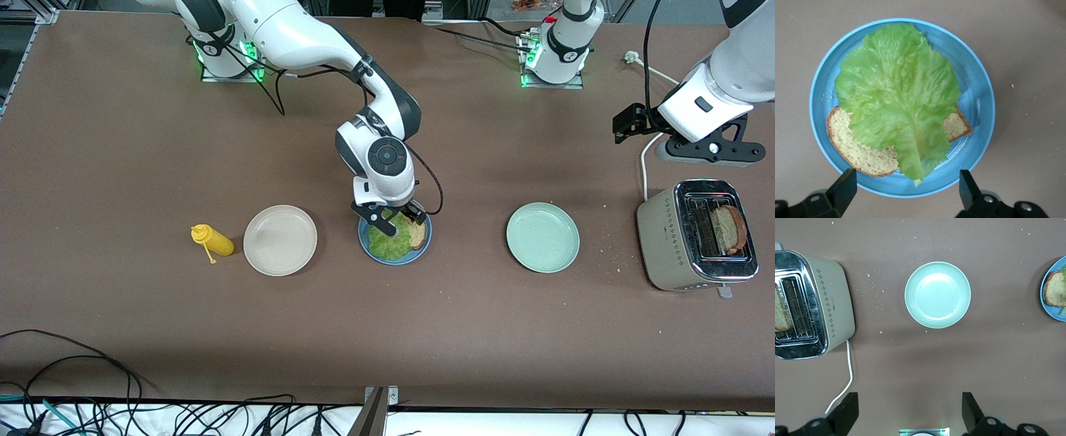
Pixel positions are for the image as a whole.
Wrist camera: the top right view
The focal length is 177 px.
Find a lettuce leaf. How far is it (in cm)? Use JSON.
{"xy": [900, 99], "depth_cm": 16.5}
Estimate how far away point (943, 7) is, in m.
0.187
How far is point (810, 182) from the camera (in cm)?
23.7
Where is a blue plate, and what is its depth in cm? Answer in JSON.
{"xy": [975, 97], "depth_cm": 19.1}
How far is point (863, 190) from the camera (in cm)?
23.8
